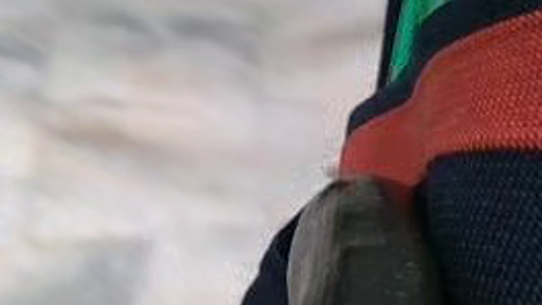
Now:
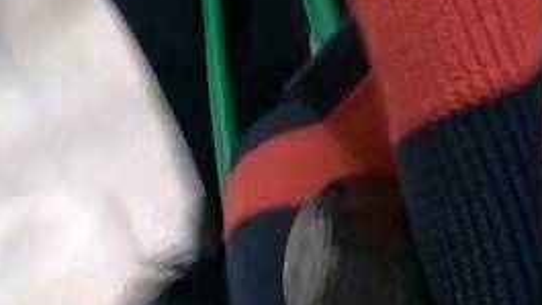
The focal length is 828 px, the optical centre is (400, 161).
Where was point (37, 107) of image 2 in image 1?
[264, 127]
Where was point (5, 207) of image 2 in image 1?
[204, 204]
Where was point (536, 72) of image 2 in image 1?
on the gripper
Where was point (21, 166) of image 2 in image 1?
[231, 173]
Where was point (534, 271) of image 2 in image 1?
on the gripper
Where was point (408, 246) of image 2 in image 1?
on the gripper
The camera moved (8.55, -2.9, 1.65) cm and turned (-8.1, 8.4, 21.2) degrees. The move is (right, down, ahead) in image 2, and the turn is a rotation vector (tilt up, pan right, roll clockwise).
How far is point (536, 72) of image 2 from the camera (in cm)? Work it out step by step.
Same point in image 1: it moves with the camera, so can't triangulate
Depth ≈ 6.3 cm
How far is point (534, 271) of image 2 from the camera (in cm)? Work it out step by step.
Same point in image 1: it moves with the camera, so can't triangulate
Depth ≈ 6.2 cm
